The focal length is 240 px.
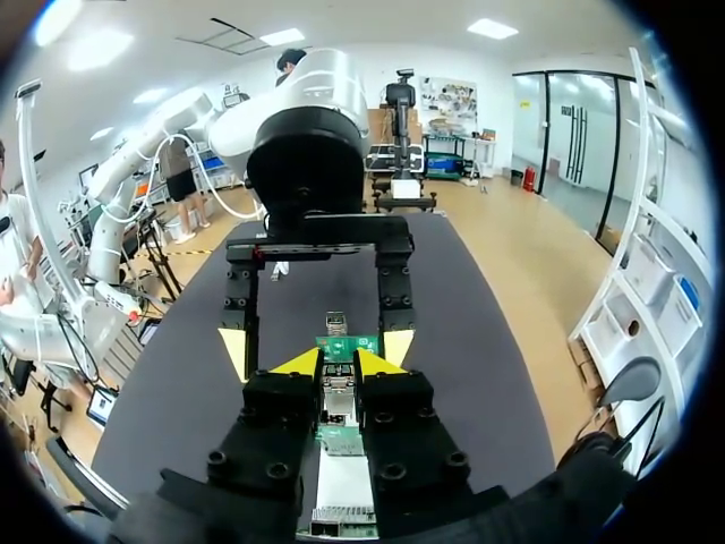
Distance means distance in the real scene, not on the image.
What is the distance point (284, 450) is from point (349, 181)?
133 mm

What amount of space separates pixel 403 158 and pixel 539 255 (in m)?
1.552

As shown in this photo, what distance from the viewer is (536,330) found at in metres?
1.065

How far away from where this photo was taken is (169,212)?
3.343 metres

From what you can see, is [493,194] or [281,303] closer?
[281,303]

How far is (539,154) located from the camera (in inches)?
107.23

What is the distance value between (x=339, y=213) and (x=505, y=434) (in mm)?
321

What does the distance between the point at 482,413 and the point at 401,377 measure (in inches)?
9.66

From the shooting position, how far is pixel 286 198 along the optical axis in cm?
14.3

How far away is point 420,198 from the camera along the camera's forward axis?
2056mm

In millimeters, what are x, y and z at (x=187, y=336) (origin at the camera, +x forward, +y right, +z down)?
(366, -303, 137)

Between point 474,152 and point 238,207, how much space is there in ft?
12.763

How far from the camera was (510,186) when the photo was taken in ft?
10.506

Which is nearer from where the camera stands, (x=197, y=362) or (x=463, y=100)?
(x=197, y=362)

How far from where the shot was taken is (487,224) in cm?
213.6

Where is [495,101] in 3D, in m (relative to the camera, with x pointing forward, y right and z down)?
(2.841, 2.581, -2.839)

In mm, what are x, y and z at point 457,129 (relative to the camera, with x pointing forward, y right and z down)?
(3251, 1837, -2255)

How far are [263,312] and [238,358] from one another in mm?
292

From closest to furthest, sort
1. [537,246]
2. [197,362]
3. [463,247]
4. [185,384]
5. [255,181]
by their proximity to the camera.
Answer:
[255,181] → [185,384] → [197,362] → [463,247] → [537,246]

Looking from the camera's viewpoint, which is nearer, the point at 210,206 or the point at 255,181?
the point at 255,181

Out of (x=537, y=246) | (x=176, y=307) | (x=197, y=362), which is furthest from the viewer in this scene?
(x=537, y=246)

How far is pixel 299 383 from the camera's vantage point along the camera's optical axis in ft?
0.289

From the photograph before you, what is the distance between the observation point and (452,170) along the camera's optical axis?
3312 mm
